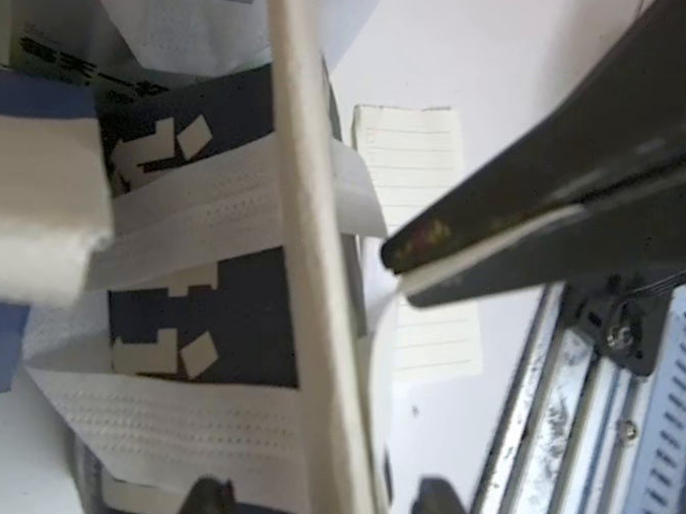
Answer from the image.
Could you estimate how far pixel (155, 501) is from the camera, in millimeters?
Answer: The camera is 189 mm from pixel (155, 501).
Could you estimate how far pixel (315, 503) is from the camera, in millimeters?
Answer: The camera is 96 mm from pixel (315, 503).
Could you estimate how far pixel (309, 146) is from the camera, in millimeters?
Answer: The camera is 92 mm from pixel (309, 146).
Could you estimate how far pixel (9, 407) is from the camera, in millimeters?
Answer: The camera is 285 mm from pixel (9, 407).
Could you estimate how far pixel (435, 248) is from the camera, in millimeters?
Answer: The camera is 92 mm from pixel (435, 248).
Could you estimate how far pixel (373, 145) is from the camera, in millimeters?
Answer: The camera is 370 mm from pixel (373, 145).
